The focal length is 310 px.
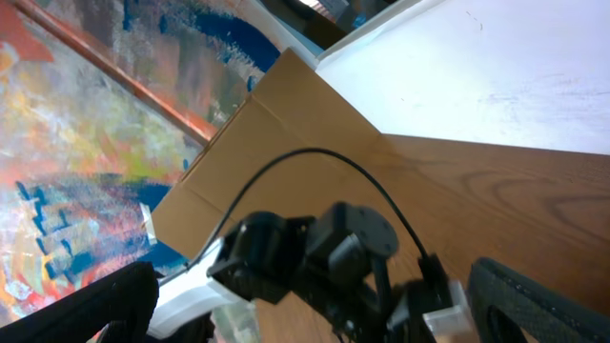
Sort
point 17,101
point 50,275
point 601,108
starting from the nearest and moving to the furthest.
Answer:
point 601,108 < point 17,101 < point 50,275

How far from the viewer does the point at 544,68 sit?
1.395 feet

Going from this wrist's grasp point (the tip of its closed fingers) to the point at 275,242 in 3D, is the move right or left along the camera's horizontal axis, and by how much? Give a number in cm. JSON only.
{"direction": "left", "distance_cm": 2.6}

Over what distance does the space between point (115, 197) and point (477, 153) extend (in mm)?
1113

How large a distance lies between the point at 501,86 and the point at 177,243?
1.073 m

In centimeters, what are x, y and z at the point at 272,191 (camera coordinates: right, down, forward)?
(-11.1, 8.1, 114.6)

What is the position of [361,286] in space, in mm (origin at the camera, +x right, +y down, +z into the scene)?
(59, 116, 308)

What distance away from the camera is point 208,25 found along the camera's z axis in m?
1.029

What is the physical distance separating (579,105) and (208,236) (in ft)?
3.517

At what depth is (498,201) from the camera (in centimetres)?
59.4

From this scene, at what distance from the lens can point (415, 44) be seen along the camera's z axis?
1.907ft

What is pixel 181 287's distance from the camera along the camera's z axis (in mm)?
350

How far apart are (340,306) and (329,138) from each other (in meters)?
0.881

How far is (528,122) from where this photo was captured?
54.8 cm

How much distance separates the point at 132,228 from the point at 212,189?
0.311 m

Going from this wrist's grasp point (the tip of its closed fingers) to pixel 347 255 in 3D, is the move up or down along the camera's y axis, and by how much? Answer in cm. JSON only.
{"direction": "down", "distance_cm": 4.1}

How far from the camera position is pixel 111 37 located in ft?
3.198

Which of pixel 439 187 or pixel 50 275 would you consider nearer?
pixel 439 187

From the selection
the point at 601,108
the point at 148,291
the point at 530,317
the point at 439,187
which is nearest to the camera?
the point at 530,317

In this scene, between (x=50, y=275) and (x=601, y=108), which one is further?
(x=50, y=275)

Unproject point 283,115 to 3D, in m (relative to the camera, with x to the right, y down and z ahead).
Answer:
(-0.067, -0.195, 1.114)

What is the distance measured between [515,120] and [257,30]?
0.837 m

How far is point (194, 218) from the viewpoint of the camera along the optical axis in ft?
3.654

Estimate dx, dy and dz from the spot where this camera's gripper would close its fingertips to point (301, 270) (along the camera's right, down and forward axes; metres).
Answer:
(0.000, 0.062, 0.203)

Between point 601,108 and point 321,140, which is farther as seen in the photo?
point 321,140

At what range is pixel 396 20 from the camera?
55.9 cm

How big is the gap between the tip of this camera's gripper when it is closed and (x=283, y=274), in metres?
0.214
